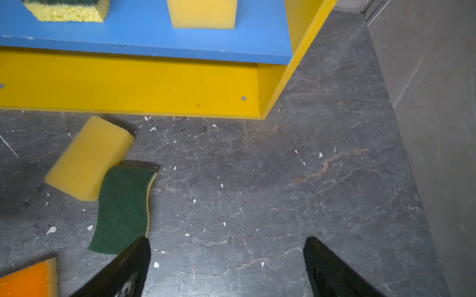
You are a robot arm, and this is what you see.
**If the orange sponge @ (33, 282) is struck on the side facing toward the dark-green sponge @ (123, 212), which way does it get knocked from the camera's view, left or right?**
Left.

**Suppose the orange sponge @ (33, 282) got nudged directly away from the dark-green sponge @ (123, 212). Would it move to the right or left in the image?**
Left.

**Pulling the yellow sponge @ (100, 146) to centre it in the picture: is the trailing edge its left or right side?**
Left.

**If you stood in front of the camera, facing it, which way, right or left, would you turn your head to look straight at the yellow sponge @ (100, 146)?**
Right.

